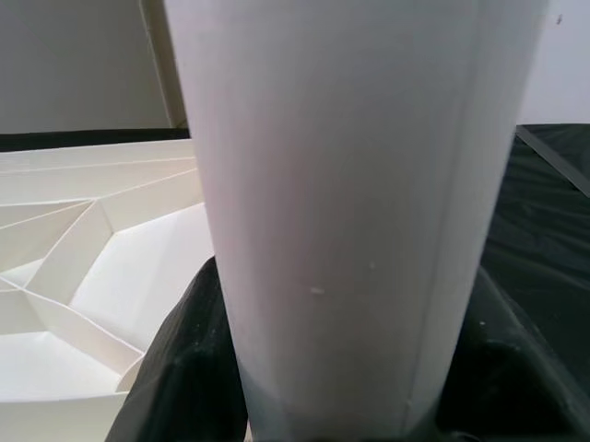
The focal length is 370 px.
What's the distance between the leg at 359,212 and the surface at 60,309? 21.7 cm
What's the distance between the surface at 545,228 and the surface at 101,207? 34.5 cm
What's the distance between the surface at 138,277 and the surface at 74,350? 5.7 cm
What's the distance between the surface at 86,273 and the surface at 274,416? 22.7 cm
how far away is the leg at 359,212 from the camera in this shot 5.0 cm
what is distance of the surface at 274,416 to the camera 6.1 cm
